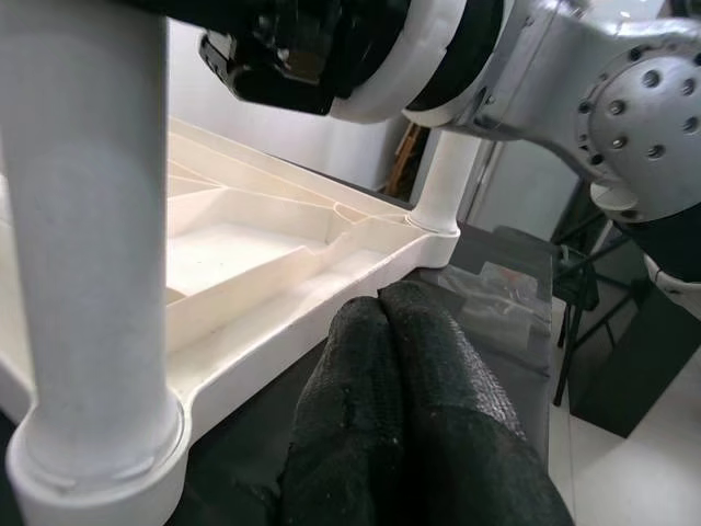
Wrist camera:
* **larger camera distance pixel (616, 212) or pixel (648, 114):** pixel (616, 212)
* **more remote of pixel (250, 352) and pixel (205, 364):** pixel (205, 364)
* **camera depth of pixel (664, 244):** 18.7 centimeters
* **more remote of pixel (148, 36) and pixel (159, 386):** pixel (159, 386)
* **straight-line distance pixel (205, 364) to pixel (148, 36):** 19.4 centimeters
